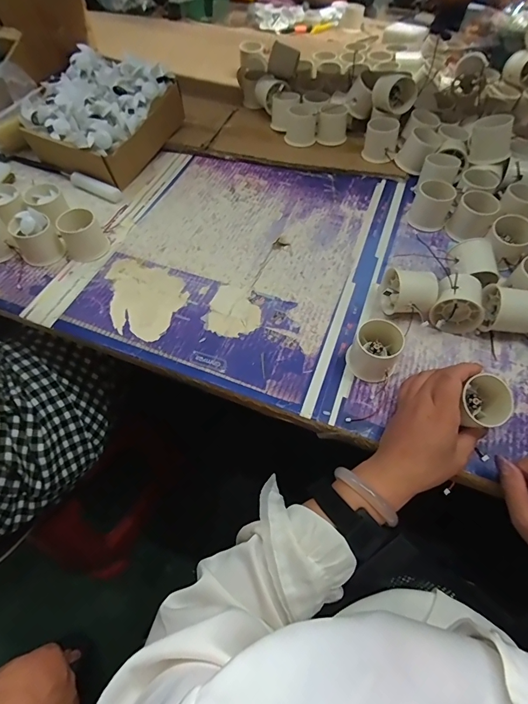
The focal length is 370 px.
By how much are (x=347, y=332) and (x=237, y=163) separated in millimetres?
396

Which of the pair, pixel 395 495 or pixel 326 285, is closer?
pixel 395 495

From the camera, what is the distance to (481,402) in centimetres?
38.4

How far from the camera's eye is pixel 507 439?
0.391 m

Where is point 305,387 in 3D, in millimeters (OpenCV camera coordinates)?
(48, 40, 428)

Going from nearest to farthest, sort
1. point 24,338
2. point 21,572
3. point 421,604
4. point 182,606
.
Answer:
point 182,606 → point 421,604 → point 24,338 → point 21,572

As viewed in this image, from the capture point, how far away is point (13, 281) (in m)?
0.511

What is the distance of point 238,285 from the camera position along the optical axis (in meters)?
0.512

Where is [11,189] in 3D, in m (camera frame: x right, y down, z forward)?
(-0.376, -0.242, 0.558)

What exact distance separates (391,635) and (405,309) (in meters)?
0.332

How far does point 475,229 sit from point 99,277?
0.563 metres

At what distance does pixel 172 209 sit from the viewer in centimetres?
60.5

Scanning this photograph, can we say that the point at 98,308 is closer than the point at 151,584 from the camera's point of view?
Yes

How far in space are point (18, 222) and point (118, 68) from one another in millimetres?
332

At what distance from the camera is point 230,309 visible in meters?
0.487

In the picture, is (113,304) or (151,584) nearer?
(113,304)

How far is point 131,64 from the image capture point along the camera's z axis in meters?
0.613

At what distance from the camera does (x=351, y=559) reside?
328 mm

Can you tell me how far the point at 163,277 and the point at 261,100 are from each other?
448 millimetres

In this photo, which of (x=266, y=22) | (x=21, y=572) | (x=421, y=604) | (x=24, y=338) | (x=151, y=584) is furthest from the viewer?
(x=266, y=22)

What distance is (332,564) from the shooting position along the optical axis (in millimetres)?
322

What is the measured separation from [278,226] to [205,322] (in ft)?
0.687

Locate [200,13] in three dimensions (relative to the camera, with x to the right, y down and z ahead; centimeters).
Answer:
(-17.4, -92.1, 102.0)
